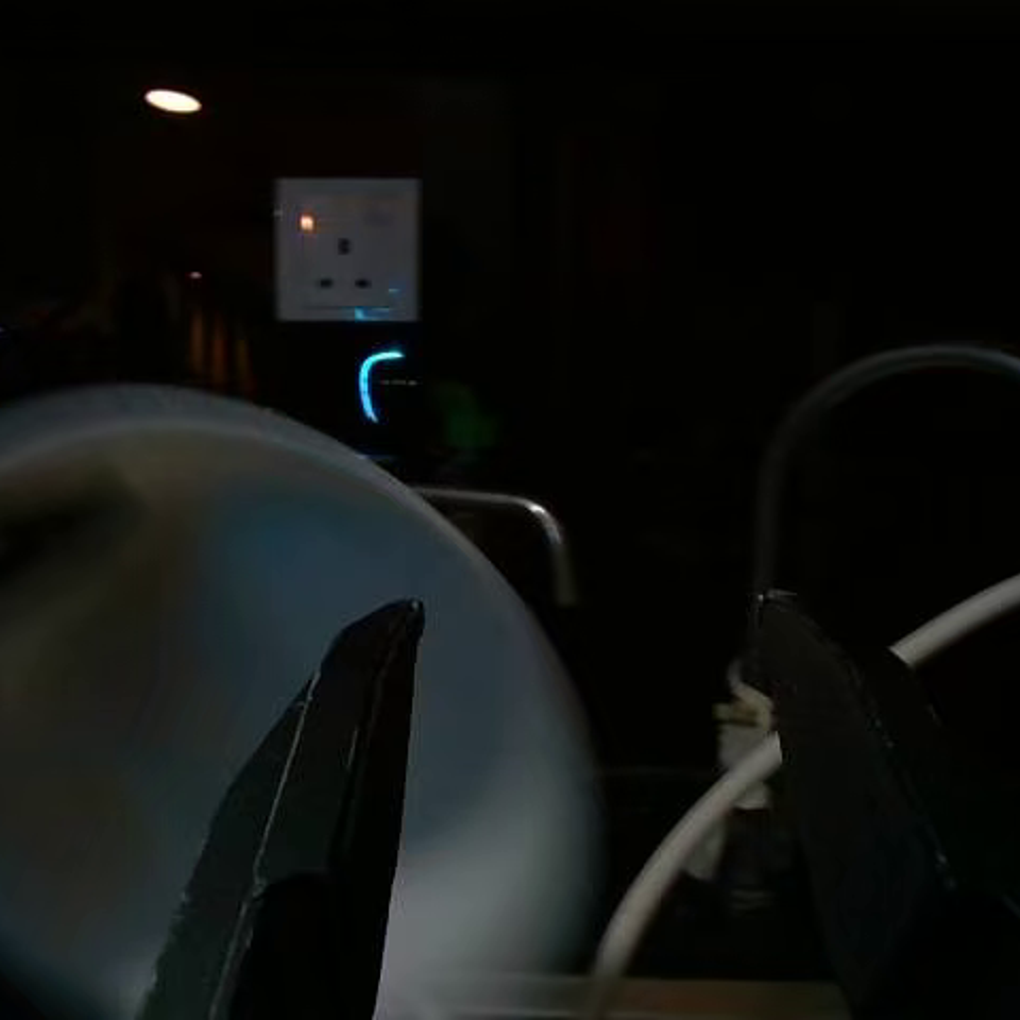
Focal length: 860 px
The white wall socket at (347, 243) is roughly 8.2 cm across.
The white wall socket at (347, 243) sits 49.6 cm from the camera.
